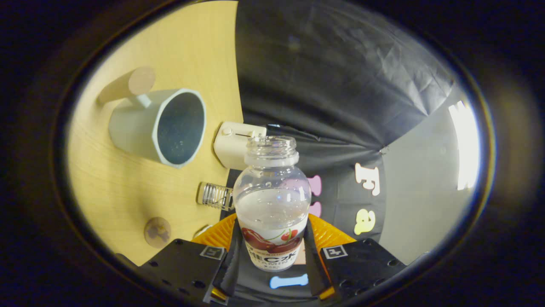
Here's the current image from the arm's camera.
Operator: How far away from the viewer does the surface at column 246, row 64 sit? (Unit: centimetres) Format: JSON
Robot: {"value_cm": 67.3}
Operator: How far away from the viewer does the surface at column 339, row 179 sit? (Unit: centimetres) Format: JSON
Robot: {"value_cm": 103.6}
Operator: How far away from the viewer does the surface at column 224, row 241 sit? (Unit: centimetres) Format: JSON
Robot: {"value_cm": 8.3}
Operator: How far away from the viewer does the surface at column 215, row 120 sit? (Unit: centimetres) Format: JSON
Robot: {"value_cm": 43.6}
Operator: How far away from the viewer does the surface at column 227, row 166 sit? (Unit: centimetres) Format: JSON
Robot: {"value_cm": 58.8}
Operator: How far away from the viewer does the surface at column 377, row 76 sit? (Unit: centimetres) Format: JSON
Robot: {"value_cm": 55.6}
